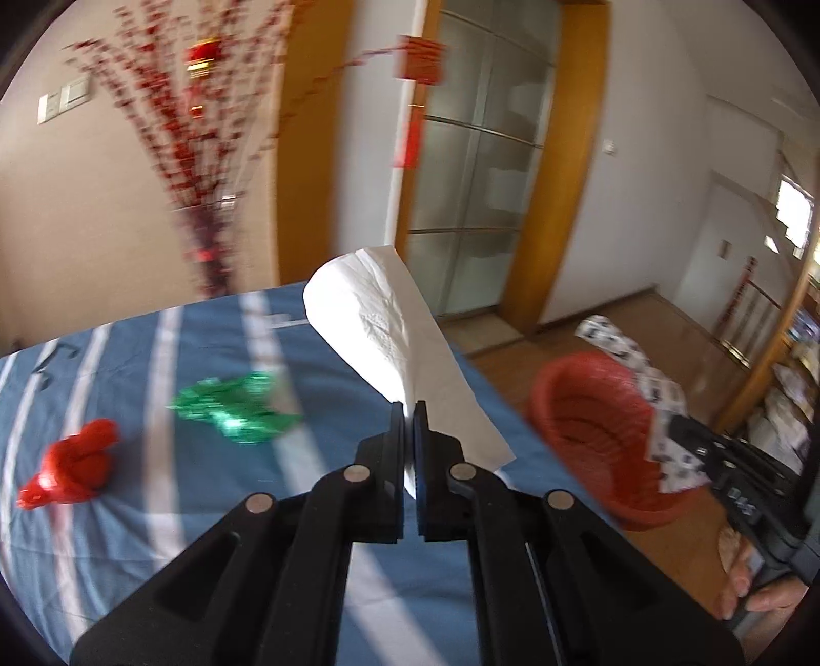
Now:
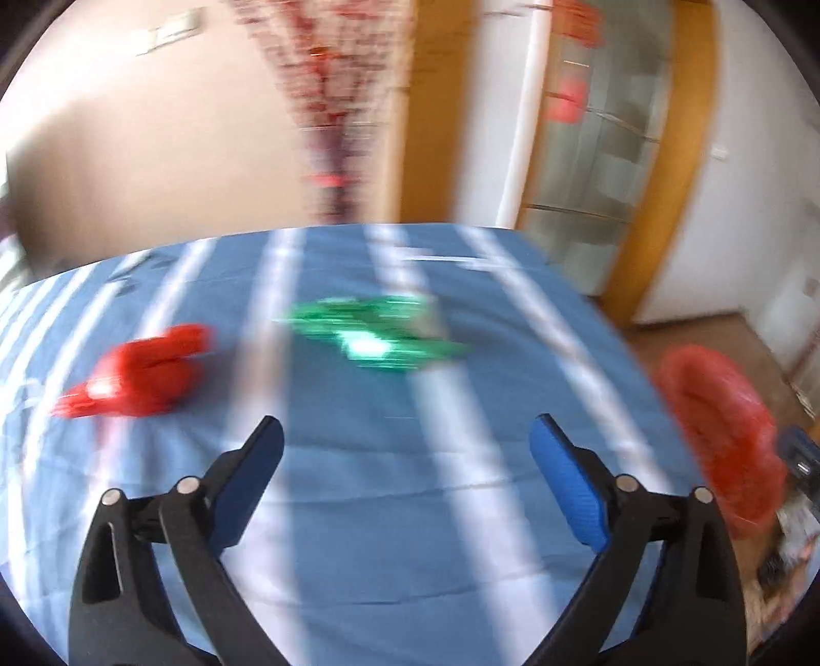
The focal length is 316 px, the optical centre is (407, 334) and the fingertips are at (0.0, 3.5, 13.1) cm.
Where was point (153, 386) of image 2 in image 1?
[83, 477]
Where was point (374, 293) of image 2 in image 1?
[243, 368]
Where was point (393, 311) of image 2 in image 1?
[250, 387]
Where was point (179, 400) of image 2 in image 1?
[104, 486]
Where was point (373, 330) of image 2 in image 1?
[229, 411]
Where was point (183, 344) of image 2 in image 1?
[99, 438]
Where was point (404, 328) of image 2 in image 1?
[254, 406]
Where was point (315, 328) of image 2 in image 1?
[197, 412]
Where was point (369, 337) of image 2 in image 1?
[230, 418]
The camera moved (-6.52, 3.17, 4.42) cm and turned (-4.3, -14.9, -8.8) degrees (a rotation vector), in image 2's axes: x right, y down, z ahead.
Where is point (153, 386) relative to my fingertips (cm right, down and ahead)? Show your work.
Match in image 1: (83, 477)
Lens distortion: too large to triangulate
Estimated depth ≈ 15.8 cm
Right of the camera ≈ -17.0 cm
Down from the camera ≈ 3.5 cm
Offset = (right, down, depth) − fingertips = (-17.0, 3.5, 15.8) − (0.0, 3.5, 13.1) = (-17.0, 0.0, 2.7) cm
Would the fingertips close on that exact spot? no
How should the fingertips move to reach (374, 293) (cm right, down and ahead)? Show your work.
Match in image 1: (243, 368)
Lens distortion: too large to triangulate
Estimated depth ≈ 30.2 cm
Right of the camera = (x − centre x) × depth ÷ focal length = (374 − 407) × 30.2 ÷ 316 = -3.2 cm
Down from the camera = (y − centre y) × depth ÷ focal length = (293 − 334) × 30.2 ÷ 316 = -3.9 cm
Offset = (right, down, depth) − fingertips = (-3.2, -3.9, 30.2) − (0.0, 3.5, 13.1) = (-3.2, -7.4, 17.1) cm
Would the fingertips close on that exact spot? no
